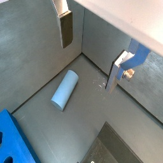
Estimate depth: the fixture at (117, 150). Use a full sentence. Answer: The photo places the fixture at (117, 150) at a depth of 23.3 centimeters.
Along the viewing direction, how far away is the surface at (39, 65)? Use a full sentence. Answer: The distance between the lens and the surface at (39, 65) is 32.4 centimeters.
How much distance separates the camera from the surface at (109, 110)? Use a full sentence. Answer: The estimated depth of the surface at (109, 110) from the camera is 30.1 centimeters.
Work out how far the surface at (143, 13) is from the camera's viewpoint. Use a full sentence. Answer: The camera is separated from the surface at (143, 13) by 6.0 centimeters.
